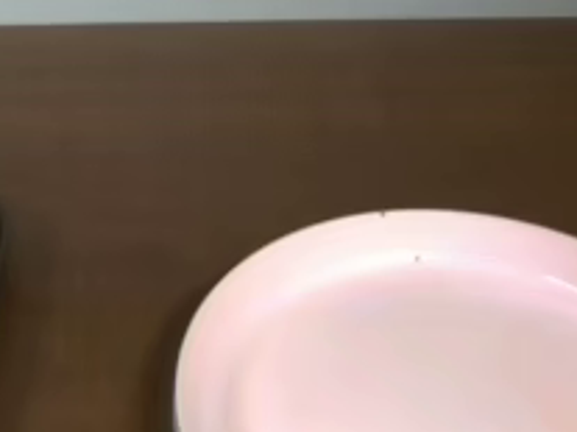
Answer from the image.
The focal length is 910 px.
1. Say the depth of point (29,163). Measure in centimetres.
45.9
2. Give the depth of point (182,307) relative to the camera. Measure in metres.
0.374
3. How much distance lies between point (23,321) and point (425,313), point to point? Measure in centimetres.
15.8
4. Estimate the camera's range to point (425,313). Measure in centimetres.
36.8
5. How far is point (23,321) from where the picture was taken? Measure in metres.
0.360
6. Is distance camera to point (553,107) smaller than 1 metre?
yes
